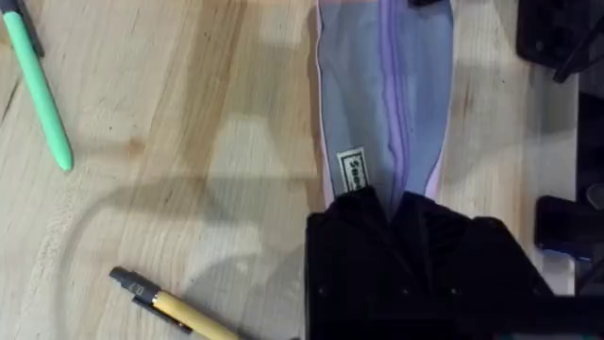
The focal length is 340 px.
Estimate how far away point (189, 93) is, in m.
0.253
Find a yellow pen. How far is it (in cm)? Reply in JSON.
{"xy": [179, 312], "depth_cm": 22.1}
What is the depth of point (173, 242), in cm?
23.5
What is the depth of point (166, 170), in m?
0.242
